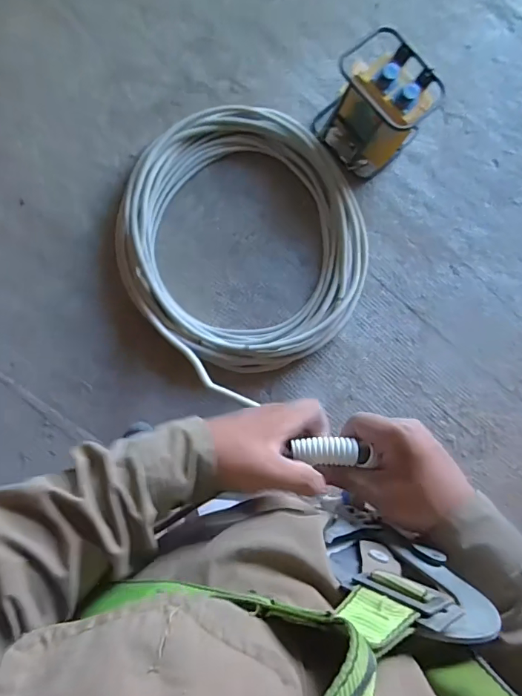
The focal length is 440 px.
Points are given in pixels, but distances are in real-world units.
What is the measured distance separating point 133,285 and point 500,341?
4.220 feet

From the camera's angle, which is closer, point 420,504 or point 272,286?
point 420,504

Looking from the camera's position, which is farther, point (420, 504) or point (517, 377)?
point (517, 377)

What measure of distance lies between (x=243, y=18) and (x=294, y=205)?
2.245 ft

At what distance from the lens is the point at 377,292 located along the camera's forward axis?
5.048 feet

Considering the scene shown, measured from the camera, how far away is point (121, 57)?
1.53 metres

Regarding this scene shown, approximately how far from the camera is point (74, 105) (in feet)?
4.85

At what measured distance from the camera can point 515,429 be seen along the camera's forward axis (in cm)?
156.1

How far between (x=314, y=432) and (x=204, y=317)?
3.537 ft

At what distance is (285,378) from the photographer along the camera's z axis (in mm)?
1483

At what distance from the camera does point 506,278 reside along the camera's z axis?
1639mm

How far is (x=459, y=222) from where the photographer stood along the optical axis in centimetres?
160.0

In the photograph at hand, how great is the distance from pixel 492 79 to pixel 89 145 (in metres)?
1.46

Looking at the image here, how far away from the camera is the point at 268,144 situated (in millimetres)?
1485

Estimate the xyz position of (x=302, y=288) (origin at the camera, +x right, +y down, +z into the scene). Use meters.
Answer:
(0.138, -0.200, 1.488)

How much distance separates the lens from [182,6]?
1.55 m

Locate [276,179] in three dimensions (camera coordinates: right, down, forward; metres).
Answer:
(0.055, -0.580, 1.526)

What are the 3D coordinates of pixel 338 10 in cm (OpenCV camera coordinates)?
(26.1, -113.9, 149.7)

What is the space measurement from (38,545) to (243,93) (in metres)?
1.70

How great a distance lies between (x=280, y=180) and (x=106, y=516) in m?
1.41
